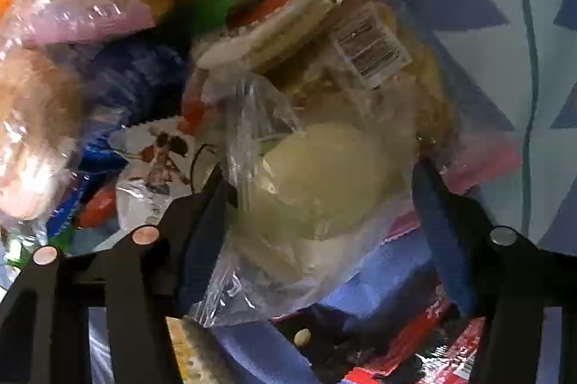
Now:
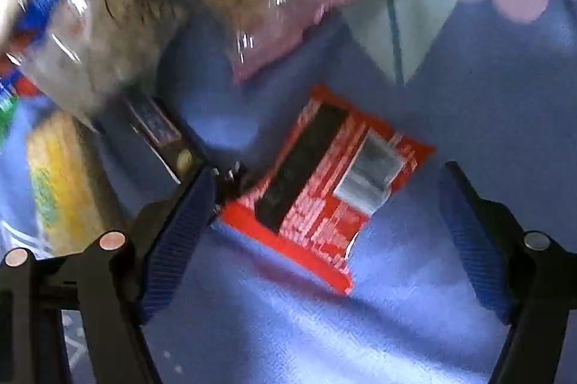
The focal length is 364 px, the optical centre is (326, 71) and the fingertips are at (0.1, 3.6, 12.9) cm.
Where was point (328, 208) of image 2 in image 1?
[447, 382]
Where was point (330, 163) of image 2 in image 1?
[455, 353]
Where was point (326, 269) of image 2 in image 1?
out of view
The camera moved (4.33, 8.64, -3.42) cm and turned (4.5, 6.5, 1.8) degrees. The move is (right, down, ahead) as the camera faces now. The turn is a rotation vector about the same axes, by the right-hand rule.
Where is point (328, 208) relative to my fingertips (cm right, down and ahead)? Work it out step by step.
In image 1: (447, 382)
Lens distortion: too large to triangulate
Depth ≈ 13.4 cm
Right of the camera ≈ 0.1 cm
Down from the camera ≈ 5.3 cm
From the fingertips = (right, down, depth) - fingertips = (0.1, 5.3, 13.4) - (0.1, 3.6, 12.9) = (0.0, 1.7, 0.5) cm
Between the fingers? maybe
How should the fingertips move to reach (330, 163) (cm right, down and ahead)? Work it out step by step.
In image 1: (455, 353)
Lens distortion: too large to triangulate
Depth ≈ 13.9 cm
Right of the camera = (x - centre x) × depth / focal length = (330 - 326) × 13.9 / 364 = 0.2 cm
Down from the camera = (y - centre y) × depth / focal length = (163 - 71) × 13.9 / 364 = 3.5 cm
From the fingertips = (right, down, depth) - fingertips = (0.2, 3.5, 13.9) - (0.1, 3.6, 12.9) = (0.1, -0.1, 1.0) cm
Between the fingers? maybe
